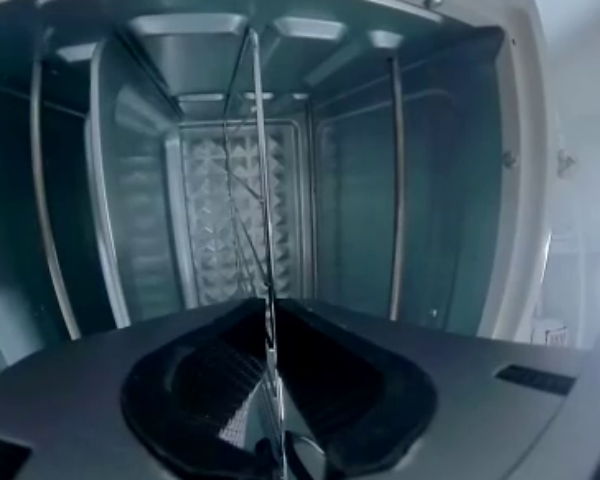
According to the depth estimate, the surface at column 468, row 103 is 9.5 centimetres from the camera.
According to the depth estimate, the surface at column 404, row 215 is 14.9 centimetres from the camera.
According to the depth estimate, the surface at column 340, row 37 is 8.9 centimetres from the camera.
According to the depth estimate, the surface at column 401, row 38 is 8.3 centimetres from the camera.
